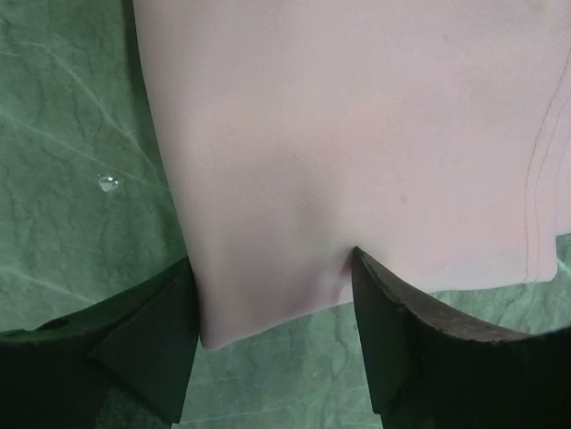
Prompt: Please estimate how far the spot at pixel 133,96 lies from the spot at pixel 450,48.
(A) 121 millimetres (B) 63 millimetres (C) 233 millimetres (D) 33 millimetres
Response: A

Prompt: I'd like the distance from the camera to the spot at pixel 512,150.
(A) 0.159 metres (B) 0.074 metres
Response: A

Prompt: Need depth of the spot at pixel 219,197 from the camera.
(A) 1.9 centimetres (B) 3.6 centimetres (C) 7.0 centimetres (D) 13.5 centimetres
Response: D

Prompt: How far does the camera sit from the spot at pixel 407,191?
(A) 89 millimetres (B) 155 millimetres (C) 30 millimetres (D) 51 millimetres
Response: B

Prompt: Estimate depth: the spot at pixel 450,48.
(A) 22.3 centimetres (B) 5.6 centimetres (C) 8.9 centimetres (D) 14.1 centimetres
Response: D

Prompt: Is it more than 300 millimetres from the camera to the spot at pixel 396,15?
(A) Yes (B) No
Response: B

